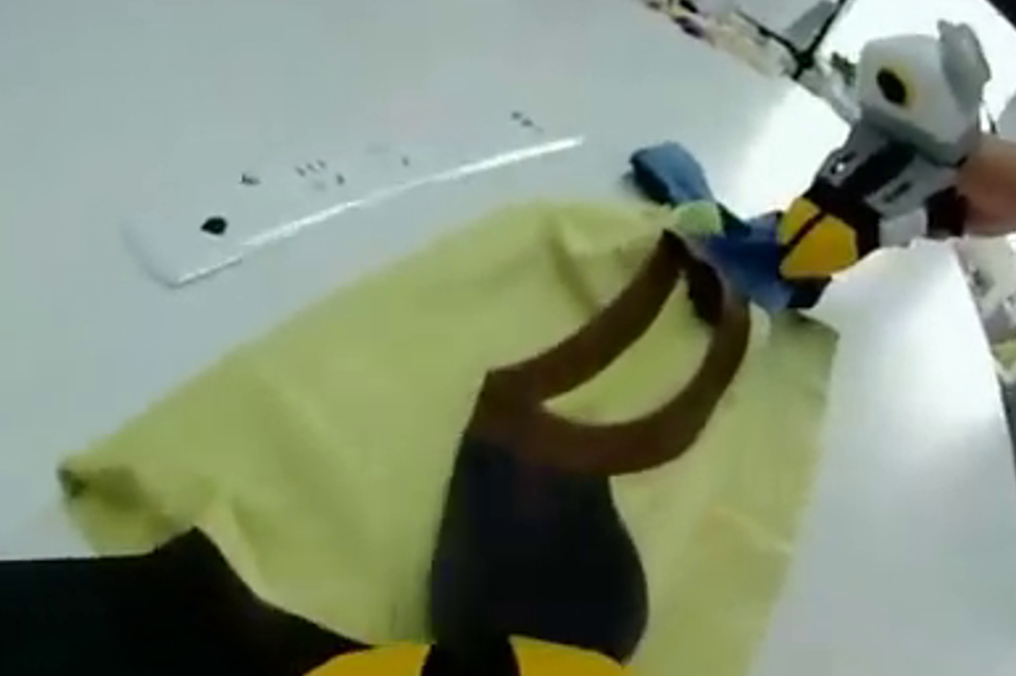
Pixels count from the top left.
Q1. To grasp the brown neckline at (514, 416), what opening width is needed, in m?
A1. Approx. 0.061 m

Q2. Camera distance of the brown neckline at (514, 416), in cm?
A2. Approx. 18.4 cm

